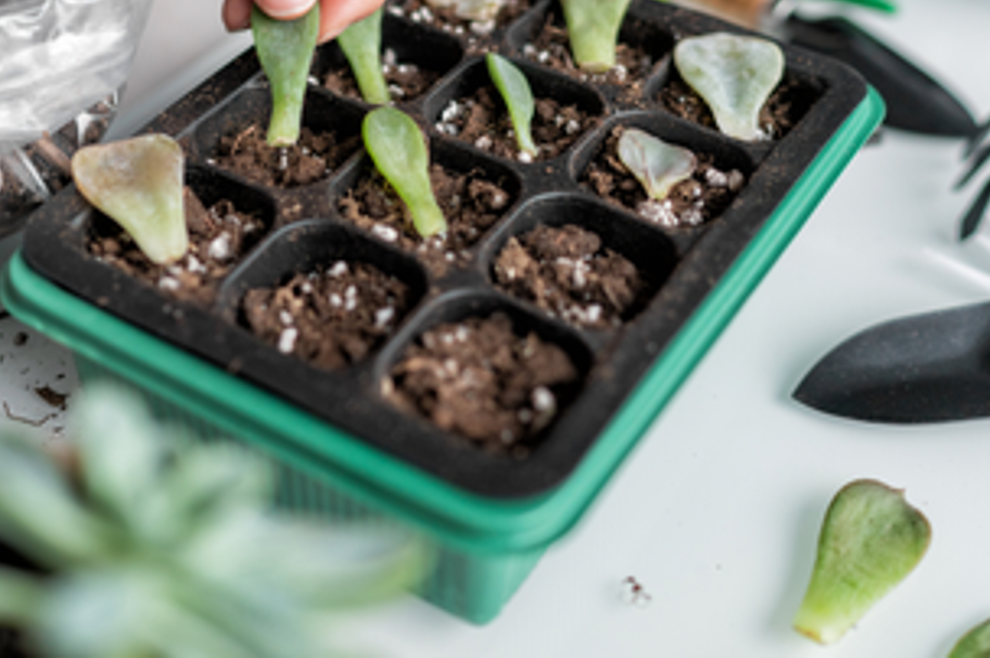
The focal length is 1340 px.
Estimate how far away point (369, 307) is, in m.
0.265
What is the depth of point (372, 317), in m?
0.262
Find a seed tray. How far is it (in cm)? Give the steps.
Location: (460, 285)
Opposite edges: (83, 363), (877, 122)
Apparent size = √((877 - 83)² + (363 - 122)²) = 830 px
Actual size ≈ 15.2 cm
Distance from the camera = focal length · actual size / apparent size = 1340 · 15.2 / 830 = 24.5 cm
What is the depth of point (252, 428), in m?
0.234
